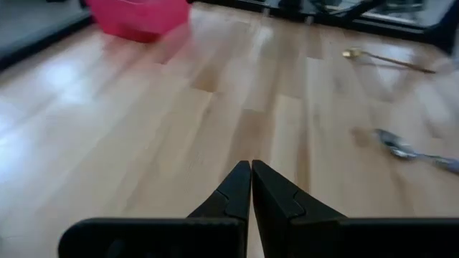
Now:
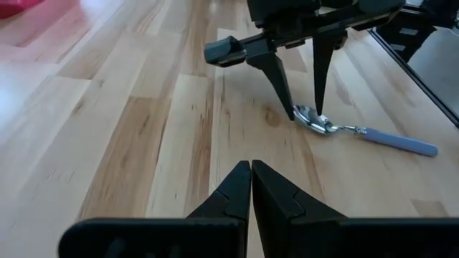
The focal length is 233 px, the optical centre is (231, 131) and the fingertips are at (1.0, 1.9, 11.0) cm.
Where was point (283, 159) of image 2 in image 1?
[370, 176]
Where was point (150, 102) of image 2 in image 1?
[259, 114]
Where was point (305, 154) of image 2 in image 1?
[392, 175]
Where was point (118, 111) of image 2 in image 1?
[235, 119]
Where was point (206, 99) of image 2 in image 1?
[303, 118]
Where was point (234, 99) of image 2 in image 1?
[327, 120]
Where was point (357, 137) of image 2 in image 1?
[439, 166]
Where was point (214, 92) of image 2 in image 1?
[309, 112]
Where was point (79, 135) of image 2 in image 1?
[210, 133]
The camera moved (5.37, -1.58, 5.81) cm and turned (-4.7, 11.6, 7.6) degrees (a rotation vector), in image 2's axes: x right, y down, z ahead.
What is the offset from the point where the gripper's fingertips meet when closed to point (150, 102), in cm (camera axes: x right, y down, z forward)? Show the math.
Same point in image 1: (259, 114)
Lens distortion: small
Corrected for the turn = (259, 114) rotated by (4.7, -11.6, -7.6) degrees = (208, 94)
Parallax in x = 208 - 150 = 58 px
Pixels from centre = 208 - 231 = -23 px
Depth = (focal length * move right - pixels from centre * move ahead) / parallax = (233 * 5.37 - (-23) * 5.81) / 58 = (1251.21 - (-133.63)) / 58 = 1384.84 / 58 = 23.9 cm
Right of the camera = (x - centre x) * depth / focal length = (150 - 231) * 23.9 / 233 = -8.3 cm
Down from the camera = (y - centre y) * depth / focal length = (102 - 131) * 23.9 / 233 = -3.0 cm
From the fingertips = (right, down, depth) - fingertips = (-8.3, -3.0, 23.9) - (1.0, 1.9, 11.0) = (-9.3, -4.9, 12.9) cm
Would the fingertips close on that exact spot? no
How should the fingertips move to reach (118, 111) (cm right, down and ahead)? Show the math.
Same point in image 1: (235, 119)
Lens distortion: small
Corrected for the turn = (235, 119) rotated by (4.7, -11.6, -7.6) degrees = (184, 102)
Parallax in x = 184 - 118 = 66 px
Pixels from centre = 184 - 231 = -47 px
Depth = (focal length * move right - pixels from centre * move ahead) / parallax = (233 * 5.37 - (-47) * 5.81) / 66 = (1251.21 - (-273.07)) / 66 = 1524.28 / 66 = 23.1 cm
Right of the camera = (x - centre x) * depth / focal length = (118 - 231) * 23.1 / 233 = -11.2 cm
Down from the camera = (y - centre y) * depth / focal length = (111 - 131) * 23.1 / 233 = -2.0 cm
From the fingertips = (right, down, depth) - fingertips = (-11.2, -2.0, 23.1) - (1.0, 1.9, 11.0) = (-12.2, -3.9, 12.1) cm
Would the fingertips close on that exact spot? no
